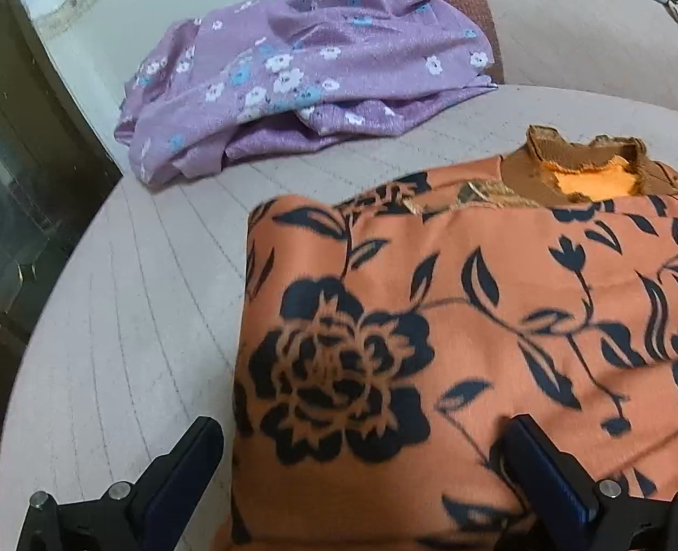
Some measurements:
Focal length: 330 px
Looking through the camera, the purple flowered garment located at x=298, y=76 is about 25.9 cm away.
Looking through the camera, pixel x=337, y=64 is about 26.5 cm away.
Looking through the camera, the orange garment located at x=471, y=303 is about 12.5 cm away.
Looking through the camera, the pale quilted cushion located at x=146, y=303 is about 22.1 cm away.
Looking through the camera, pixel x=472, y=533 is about 7.1 cm away.
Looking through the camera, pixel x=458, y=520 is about 7.5 cm away.
